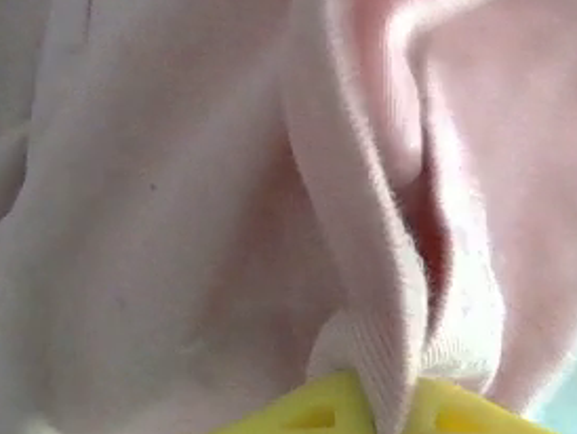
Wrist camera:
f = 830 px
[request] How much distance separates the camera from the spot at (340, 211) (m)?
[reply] 0.083 m.
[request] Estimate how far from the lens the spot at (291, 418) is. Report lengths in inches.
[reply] 3.3 in.
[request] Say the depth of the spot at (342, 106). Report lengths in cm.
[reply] 7.8 cm.
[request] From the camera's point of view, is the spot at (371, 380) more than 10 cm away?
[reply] No.
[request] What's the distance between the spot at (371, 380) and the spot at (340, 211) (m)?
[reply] 0.017 m.
